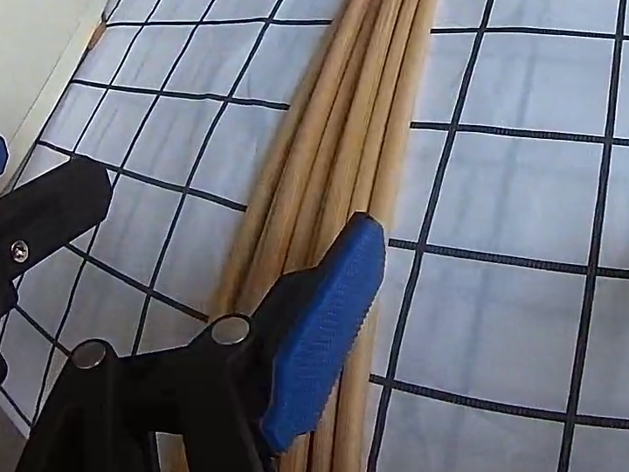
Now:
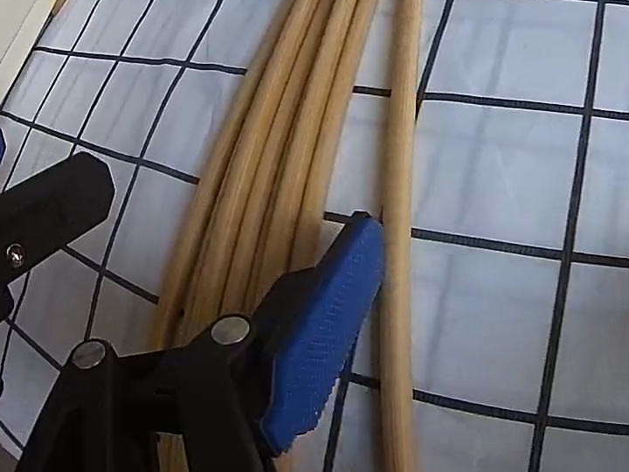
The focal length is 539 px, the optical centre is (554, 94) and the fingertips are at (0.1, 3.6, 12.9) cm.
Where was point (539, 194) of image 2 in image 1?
[564, 215]
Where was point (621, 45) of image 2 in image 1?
out of view
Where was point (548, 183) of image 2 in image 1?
[572, 205]
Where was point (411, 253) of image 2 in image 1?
[447, 270]
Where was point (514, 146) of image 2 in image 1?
[541, 172]
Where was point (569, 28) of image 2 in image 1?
[588, 64]
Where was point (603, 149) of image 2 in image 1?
[622, 174]
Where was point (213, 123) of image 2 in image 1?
[258, 155]
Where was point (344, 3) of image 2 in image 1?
[379, 41]
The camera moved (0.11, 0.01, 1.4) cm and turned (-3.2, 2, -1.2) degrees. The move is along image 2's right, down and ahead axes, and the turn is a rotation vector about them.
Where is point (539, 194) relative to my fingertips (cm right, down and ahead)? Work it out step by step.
In image 1: (564, 215)
Lens distortion: small
With the camera's turn undone = (564, 215) rotated by (3.2, -2, 1.2) degrees = (543, 184)
Parallax in y = 184 - 194 = -10 px
Pixels from centre = 184 - 94 = 90 px
Depth = (focal length * move down - pixels from centre * move ahead) / parallax = (539 * 0.01 - 90 * 1.4) / (-10) = (5.39 - 126) / (-10) = -120.61 / (-10) = 12.1 cm
Right of the camera = (x - centre x) * depth / focal length = (539 - 554) * 12.1 / 539 = -0.3 cm
Down from the camera = (y - centre y) * depth / focal length = (194 - 94) * 12.1 / 539 = 2.2 cm
From the fingertips = (right, down, depth) - fingertips = (-0.3, 2.2, 12.1) - (0.1, 3.6, 12.9) = (-0.4, -1.4, -0.8) cm
Would closing now pinch that exact spot? maybe
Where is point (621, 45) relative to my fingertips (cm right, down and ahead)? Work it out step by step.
In image 1: out of view, so can't triangulate
Depth by eye ≈ 15.1 cm
Right of the camera = (x - centre x) * depth / focal length = (621 - 554) * 15.1 / 539 = 1.9 cm
Down from the camera = (y - centre y) * depth / focal length = (45 - 94) * 15.1 / 539 = -1.4 cm
From the fingertips = (right, down, depth) - fingertips = (1.9, -1.4, 15.1) - (0.1, 3.6, 12.9) = (1.8, -5.0, 2.2) cm
Would closing now pinch that exact spot? no
